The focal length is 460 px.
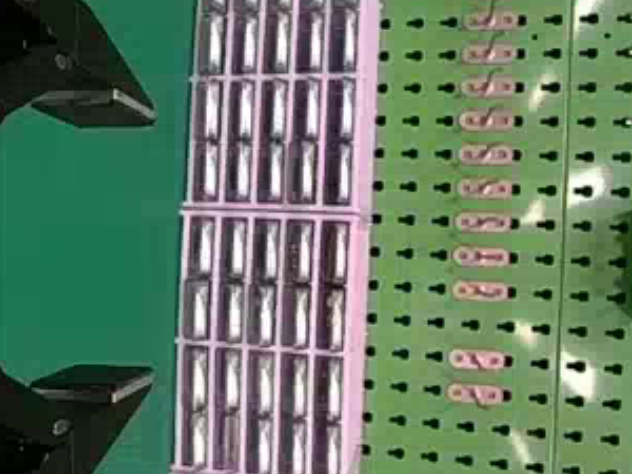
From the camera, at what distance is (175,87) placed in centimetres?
57.0

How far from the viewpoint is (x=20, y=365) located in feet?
1.246

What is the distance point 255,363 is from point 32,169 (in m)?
0.314

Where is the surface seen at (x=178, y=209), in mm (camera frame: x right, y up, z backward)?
(-170, 34, -581)

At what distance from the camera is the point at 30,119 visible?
15.18 inches

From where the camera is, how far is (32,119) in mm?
387

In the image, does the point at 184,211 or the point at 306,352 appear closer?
the point at 306,352

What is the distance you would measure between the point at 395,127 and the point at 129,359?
1.543 feet

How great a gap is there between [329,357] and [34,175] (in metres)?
0.344

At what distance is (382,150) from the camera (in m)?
0.690

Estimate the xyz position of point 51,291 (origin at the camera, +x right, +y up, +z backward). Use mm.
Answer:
(-227, -48, -409)

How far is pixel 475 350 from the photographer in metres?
0.638

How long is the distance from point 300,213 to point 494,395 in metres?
0.382

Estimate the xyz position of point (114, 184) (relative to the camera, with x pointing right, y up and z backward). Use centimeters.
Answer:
(-20.2, 5.3, -47.8)

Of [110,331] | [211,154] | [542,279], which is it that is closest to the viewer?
[110,331]

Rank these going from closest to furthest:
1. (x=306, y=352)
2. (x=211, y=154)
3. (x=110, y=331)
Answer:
(x=110, y=331), (x=306, y=352), (x=211, y=154)

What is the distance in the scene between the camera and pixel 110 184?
472mm

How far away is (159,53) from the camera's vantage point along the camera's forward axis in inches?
21.04

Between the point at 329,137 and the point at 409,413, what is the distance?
16.28 inches

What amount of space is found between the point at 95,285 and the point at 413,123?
484 mm

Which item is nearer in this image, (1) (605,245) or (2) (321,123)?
(2) (321,123)

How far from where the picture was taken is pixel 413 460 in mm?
652

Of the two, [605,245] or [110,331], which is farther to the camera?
[605,245]
